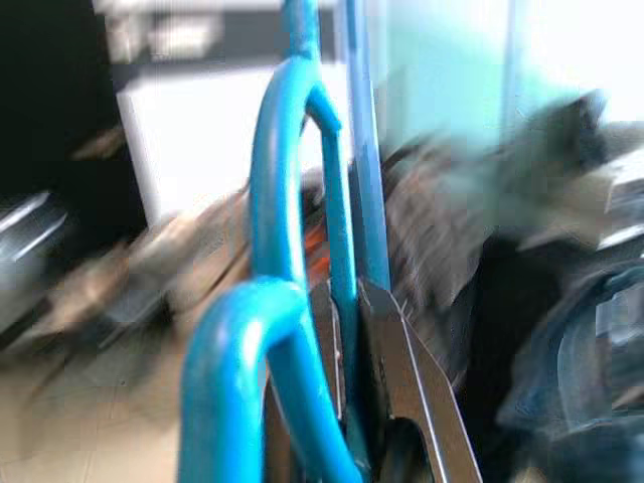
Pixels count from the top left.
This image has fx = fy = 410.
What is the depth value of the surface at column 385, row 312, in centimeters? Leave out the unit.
8.1
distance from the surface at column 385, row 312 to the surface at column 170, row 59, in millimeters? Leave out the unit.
894
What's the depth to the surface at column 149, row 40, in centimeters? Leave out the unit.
80.8
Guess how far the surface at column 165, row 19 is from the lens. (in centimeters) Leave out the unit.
80.5
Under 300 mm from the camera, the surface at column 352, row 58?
yes
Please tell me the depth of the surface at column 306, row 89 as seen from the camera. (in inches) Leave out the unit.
2.8
